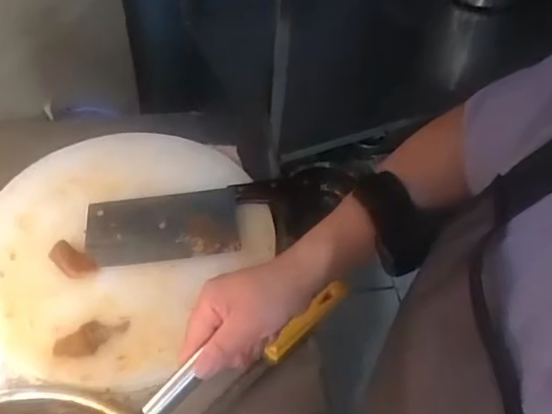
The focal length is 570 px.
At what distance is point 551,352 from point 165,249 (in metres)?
0.516

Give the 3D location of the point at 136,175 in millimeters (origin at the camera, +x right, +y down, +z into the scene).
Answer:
(-189, -42, 775)

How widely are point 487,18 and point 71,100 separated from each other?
3.243 ft

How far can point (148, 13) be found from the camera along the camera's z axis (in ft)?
4.528

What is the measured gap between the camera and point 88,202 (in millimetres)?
748

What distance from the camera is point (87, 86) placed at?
1260 millimetres

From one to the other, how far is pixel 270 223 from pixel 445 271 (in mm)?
400

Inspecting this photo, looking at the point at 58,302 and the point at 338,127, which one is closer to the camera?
the point at 58,302

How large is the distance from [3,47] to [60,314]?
2.230 feet

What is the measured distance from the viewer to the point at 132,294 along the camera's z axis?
66.4 centimetres

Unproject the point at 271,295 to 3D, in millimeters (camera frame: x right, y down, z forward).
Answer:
(-3, 72, 467)

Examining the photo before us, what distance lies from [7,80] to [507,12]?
3.740ft

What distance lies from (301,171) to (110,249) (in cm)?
90.8

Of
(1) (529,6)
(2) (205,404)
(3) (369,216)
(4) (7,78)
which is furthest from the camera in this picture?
(1) (529,6)

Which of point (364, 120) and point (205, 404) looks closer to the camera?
point (205, 404)

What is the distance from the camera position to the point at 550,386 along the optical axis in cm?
25.0

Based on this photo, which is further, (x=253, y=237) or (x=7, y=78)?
(x=7, y=78)

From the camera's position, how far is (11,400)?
594mm

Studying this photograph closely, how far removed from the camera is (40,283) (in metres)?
0.662

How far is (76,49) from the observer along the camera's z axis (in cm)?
120.8

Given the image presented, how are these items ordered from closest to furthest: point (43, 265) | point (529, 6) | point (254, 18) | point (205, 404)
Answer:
1. point (205, 404)
2. point (43, 265)
3. point (529, 6)
4. point (254, 18)

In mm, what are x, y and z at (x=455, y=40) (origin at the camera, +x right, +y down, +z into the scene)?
(429, -399, 1393)

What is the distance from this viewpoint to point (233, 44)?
1.567m
